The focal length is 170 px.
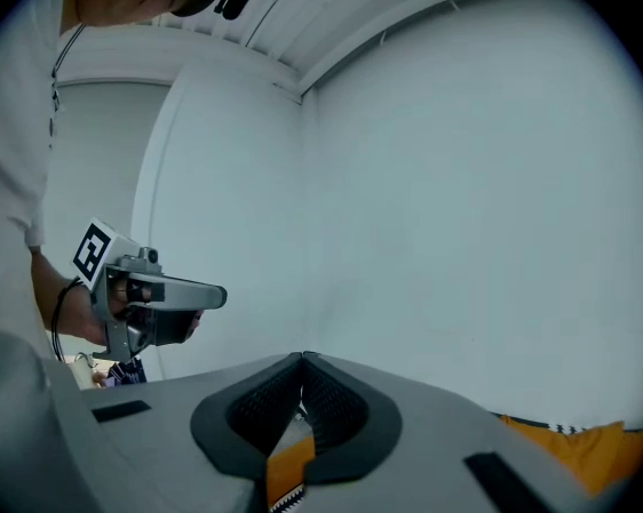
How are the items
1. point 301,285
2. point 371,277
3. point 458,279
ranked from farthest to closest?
point 301,285
point 371,277
point 458,279

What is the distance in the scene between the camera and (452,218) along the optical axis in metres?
0.641

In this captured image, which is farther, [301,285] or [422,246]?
[301,285]

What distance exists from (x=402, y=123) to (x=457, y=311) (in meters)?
0.961

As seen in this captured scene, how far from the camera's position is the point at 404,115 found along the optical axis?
77.4 cm

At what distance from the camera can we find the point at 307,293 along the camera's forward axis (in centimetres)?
120.9

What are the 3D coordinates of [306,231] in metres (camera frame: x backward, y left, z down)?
(-1.266, 0.113, -0.187)

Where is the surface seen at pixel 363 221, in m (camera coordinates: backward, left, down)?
(-0.947, -0.232, -0.196)

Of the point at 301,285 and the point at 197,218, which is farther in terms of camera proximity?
the point at 301,285

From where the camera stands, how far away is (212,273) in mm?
822

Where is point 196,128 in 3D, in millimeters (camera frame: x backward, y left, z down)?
(-762, 745, -802)

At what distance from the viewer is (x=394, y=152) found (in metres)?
0.827

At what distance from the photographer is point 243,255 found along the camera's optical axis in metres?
0.952

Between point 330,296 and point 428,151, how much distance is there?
0.957m

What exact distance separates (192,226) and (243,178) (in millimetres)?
434

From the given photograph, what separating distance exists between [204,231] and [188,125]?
0.702 meters

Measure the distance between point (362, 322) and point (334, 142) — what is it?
1.206 m

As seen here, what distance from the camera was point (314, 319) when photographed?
1147 millimetres

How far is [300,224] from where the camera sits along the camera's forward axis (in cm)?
124.4

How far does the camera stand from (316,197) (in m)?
1.212

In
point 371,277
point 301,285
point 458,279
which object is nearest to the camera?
point 458,279

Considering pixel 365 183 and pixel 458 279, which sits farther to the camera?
pixel 365 183

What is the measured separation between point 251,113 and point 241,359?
1702 mm
